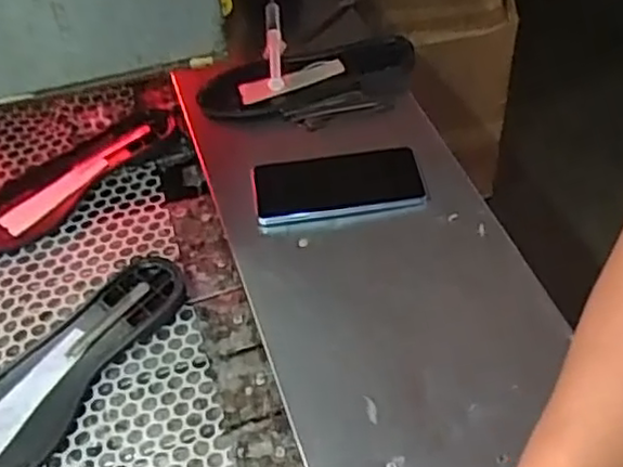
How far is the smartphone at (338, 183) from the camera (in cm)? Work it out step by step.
Edge pixels: (254, 198), (421, 175)
Real size parallel to the image plane: about 16.3 cm
Size in the image = sqrt((421 - 254)^2 + (198 - 175)^2) = 169 px
Focal length: about 720 px
Distance = focal length * real size / size in the image = 720 * 16.3 / 169 = 69.4 cm
